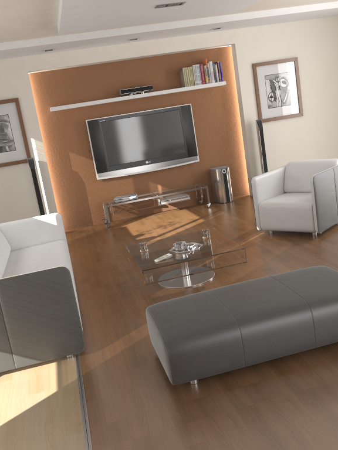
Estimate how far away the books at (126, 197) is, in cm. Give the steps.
Edges: (113, 199), (137, 196)
Actual size ≈ 35.3 cm
Size in the image = √((137 − 113)² + (199 − 196)²) = 24 px
Focal length ≈ 520 px
Depth = focal length × actual size / size in the image = 520 × 35.3 / 24 = 764.8 cm
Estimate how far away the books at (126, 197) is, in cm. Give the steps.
Edges: (113, 199), (137, 196)
Actual size ≈ 35.2 cm
Size in the image = √((137 − 113)² + (199 − 196)²) = 24 px
Depth = focal length × actual size / size in the image = 520 × 35.2 / 24 = 762.7 cm
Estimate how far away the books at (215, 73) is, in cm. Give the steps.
Edges: (214, 63), (215, 82)
Actual size ≈ 28.9 cm
Size in the image = √((215 − 214)² + (82 − 63)²) = 19 px
Depth = focal length × actual size / size in the image = 520 × 28.9 / 19 = 790.9 cm
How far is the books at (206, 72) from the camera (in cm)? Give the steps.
Edges: (204, 59), (208, 83)
Actual size ≈ 36.7 cm
Size in the image = √((208 − 204)² + (83 − 59)²) = 24 px
Depth = focal length × actual size / size in the image = 520 × 36.7 / 24 = 795.2 cm
